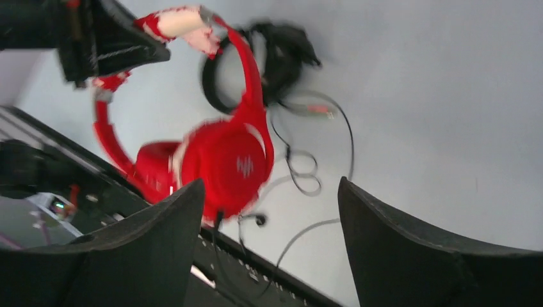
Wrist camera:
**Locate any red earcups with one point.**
(230, 160)

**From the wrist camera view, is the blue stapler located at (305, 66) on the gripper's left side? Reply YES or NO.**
I can't answer that: there isn't a blue stapler in the photo.

